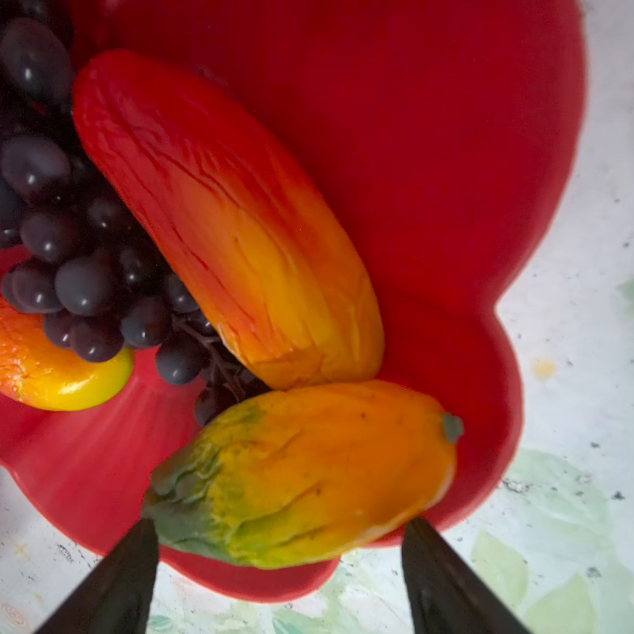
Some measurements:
If you're looking at the peach in the image and want to look at the long red-orange fruit @ <221, 220> next, which way do you shift your gaze, right or left?
right
If this photo were mirrored horizontally, would the peach appear to the right or left of the long red-orange fruit @ <221, 220>?
right
If the camera moved only as far as the mango is away, would it still fall short of the peach?
yes
With a dark bar growing down from the image's top, would the mango stay uncovered longer than the long red-orange fruit @ <221, 220>?
yes
If they were exactly equal in size, which would fill less of the frame: the long red-orange fruit @ <221, 220> or the peach?
the peach
